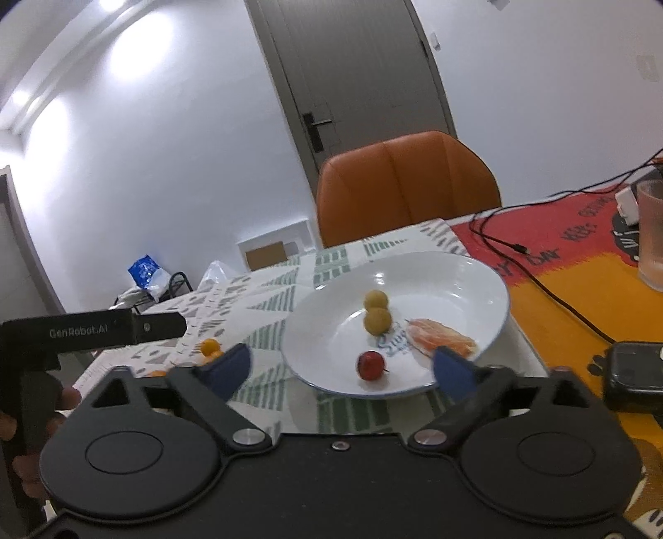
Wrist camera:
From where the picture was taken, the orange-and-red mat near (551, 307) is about 24.9 centimeters away.
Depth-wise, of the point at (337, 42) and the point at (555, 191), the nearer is the point at (555, 191).
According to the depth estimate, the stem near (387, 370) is 24.5 centimeters from the camera.
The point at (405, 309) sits 31.5 centimeters from the camera.
